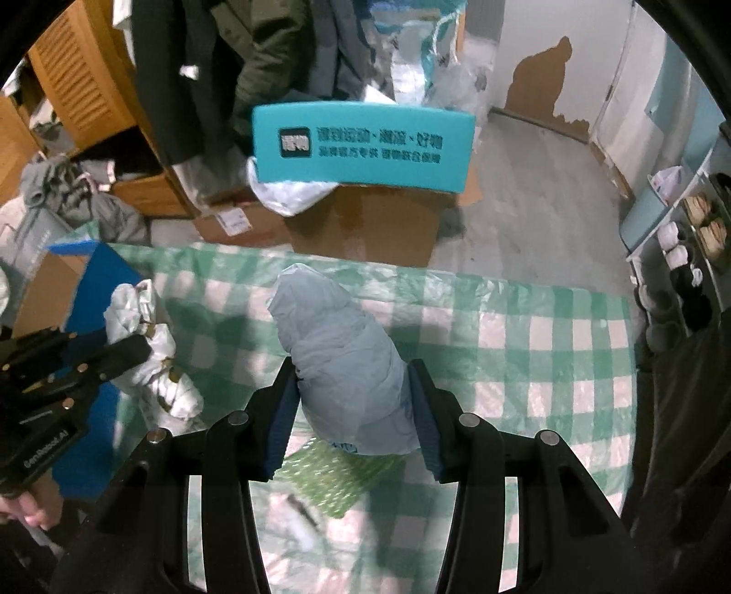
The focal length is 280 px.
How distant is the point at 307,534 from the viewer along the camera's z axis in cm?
18.1

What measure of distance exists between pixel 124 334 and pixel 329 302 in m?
0.12

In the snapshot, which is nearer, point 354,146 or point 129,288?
point 129,288

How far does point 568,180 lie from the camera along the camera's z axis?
875 millimetres

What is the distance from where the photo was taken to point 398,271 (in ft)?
0.91

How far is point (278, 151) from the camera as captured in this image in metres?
0.40

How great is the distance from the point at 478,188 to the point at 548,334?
38.5 centimetres

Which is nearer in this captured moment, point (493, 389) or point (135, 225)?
point (493, 389)

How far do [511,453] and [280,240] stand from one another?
0.75 m

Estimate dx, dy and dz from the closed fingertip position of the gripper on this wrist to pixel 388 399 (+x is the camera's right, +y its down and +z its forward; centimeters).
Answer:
(1.1, 0.2, -3.1)

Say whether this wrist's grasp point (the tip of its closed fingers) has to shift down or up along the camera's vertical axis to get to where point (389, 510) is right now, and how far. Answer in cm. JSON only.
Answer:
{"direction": "down", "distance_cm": 15.8}

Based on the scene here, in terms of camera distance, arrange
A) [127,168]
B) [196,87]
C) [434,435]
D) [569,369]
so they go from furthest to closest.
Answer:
[127,168]
[196,87]
[569,369]
[434,435]

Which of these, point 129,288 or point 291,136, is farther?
point 291,136

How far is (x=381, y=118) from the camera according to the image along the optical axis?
1.131 feet

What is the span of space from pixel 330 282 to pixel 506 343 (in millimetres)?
222

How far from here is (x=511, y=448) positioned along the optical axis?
2.55 inches

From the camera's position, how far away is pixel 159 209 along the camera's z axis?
0.80m

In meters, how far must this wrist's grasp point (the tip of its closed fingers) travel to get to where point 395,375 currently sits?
0.03

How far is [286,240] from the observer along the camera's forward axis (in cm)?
74.5

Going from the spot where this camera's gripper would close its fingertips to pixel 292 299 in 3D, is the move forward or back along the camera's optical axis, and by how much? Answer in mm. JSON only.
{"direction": "back", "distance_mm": 20}

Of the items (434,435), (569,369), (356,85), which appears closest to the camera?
(434,435)

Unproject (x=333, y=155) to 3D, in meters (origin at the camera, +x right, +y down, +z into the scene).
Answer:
(-0.031, -0.214, 0.394)

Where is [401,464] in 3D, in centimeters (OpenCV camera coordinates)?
(4.4, 15.3, 22.1)

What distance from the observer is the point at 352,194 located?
46.0 centimetres

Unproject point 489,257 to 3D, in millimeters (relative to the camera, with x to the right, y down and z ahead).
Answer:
(379, -108, 723)

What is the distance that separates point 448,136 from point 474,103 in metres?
0.10

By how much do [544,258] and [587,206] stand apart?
1.503 ft
